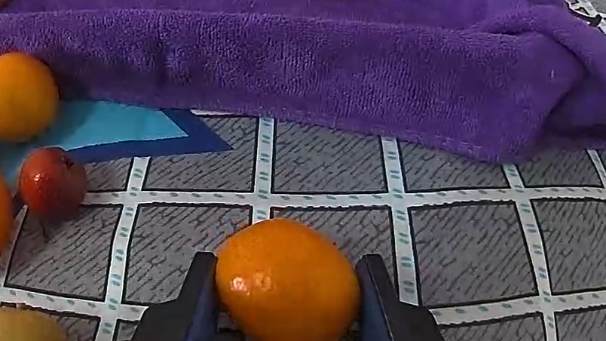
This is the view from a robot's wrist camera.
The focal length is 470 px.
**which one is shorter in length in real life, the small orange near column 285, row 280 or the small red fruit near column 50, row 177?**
small red fruit

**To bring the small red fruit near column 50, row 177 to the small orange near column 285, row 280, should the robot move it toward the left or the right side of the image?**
right

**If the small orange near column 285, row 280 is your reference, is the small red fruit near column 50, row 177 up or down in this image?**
up

